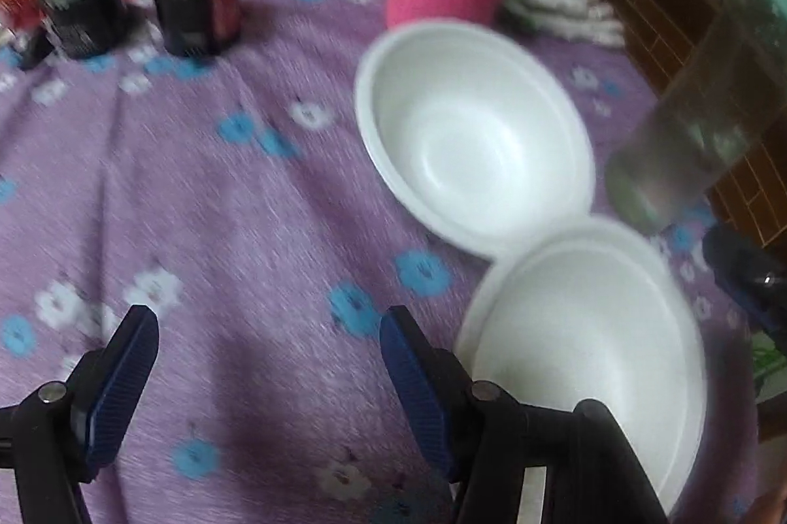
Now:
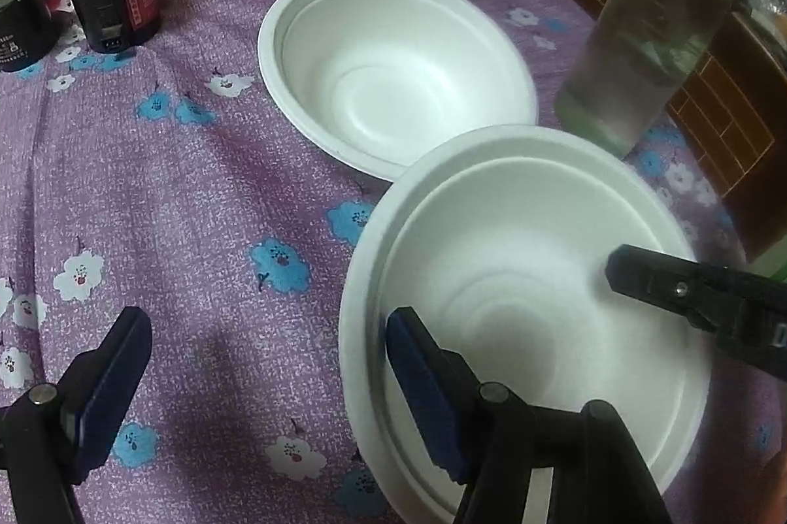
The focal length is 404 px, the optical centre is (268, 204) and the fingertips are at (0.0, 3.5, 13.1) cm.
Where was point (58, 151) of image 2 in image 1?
[133, 159]
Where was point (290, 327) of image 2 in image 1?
[357, 367]
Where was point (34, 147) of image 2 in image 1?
[107, 151]
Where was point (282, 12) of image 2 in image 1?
[378, 58]
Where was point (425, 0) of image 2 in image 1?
[506, 61]
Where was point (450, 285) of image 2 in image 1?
[500, 343]
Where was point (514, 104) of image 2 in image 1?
[574, 178]
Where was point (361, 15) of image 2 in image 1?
[446, 67]
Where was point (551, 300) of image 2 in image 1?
[579, 360]
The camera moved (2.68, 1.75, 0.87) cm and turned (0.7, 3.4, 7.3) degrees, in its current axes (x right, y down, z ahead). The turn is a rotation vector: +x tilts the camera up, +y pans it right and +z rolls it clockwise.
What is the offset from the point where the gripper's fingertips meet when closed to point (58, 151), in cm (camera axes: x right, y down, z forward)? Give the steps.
In image 1: (133, 159)
Lens distortion: too large to triangulate
Estimated depth ~ 20.2 cm
Right of the camera ~ -11.7 cm
Down from the camera ~ -2.9 cm
Offset = (right, down, depth) - fingertips = (-11.7, -2.9, 20.2) - (0.0, 3.5, 13.1) = (-11.7, -6.4, 7.1) cm
Would closing now pinch that exact spot? no
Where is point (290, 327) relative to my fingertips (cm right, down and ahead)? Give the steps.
In image 1: (357, 367)
Lens distortion: too large to triangulate
Estimated depth ~ 14.9 cm
Right of the camera ~ 0.9 cm
Down from the camera ~ 4.7 cm
Offset = (right, down, depth) - fingertips = (0.9, 4.7, 14.9) - (0.0, 3.5, 13.1) = (0.9, 1.2, 1.8) cm
Would closing now pinch that exact spot? maybe
